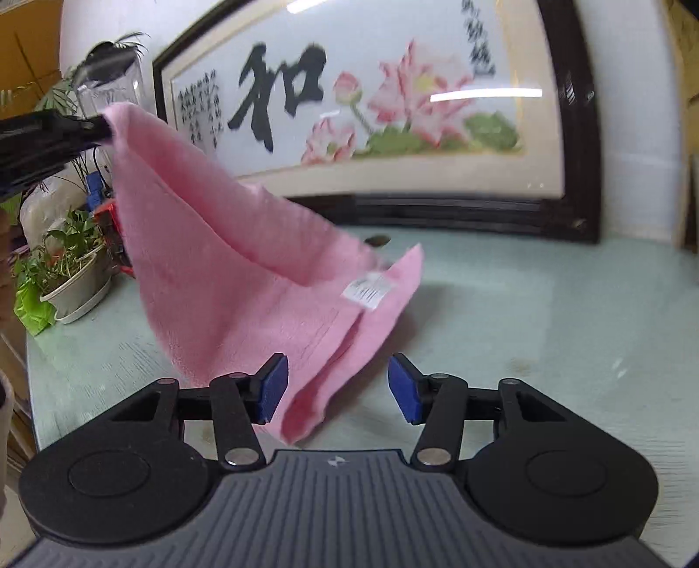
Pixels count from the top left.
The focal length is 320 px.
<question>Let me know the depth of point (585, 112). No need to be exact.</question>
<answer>Somewhere near 23cm.</answer>
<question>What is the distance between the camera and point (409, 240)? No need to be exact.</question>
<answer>Somewhere near 40cm.</answer>
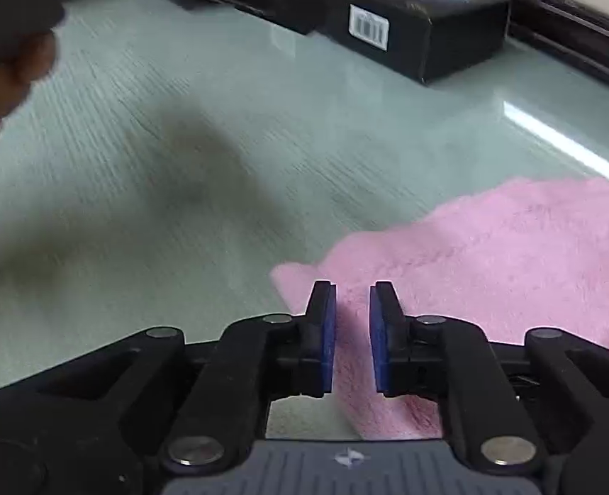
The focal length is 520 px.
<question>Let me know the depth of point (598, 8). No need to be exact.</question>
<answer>Somewhere near 32cm.</answer>
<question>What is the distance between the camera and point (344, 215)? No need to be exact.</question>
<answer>Somewhere near 24cm.</answer>
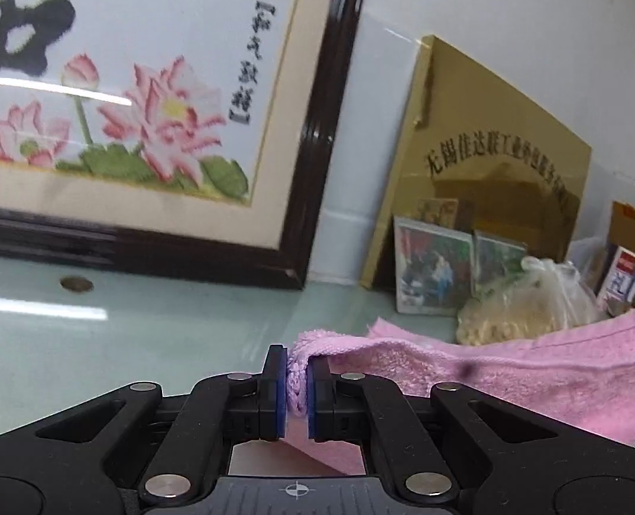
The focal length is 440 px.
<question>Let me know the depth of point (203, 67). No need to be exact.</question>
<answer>Somewhere near 45cm.</answer>
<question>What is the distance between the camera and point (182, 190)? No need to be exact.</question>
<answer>Somewhere near 47cm.</answer>
